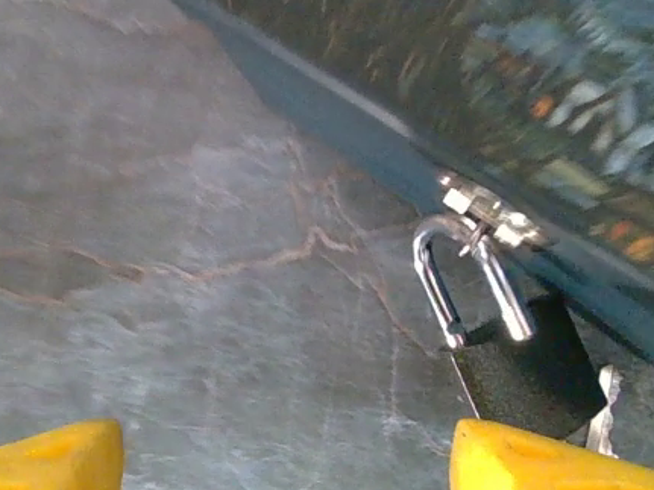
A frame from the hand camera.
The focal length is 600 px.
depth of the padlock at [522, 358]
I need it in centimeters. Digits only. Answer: 13.8
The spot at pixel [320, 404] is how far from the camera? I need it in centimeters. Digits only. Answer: 16.1
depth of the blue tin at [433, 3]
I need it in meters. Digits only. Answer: 0.094
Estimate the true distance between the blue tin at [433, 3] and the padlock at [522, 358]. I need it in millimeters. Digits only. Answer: 82
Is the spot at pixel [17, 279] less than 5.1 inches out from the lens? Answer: Nope
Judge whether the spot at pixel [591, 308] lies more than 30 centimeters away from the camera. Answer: Nope
